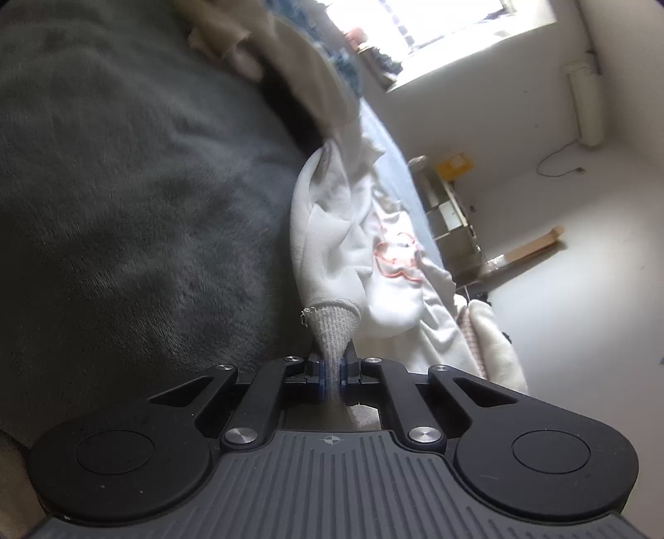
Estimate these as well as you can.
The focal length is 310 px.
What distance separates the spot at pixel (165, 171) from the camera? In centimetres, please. Approximately 15.8 cm.
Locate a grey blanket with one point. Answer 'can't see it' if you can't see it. (125, 207)
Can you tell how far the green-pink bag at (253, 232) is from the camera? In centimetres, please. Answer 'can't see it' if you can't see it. can't see it
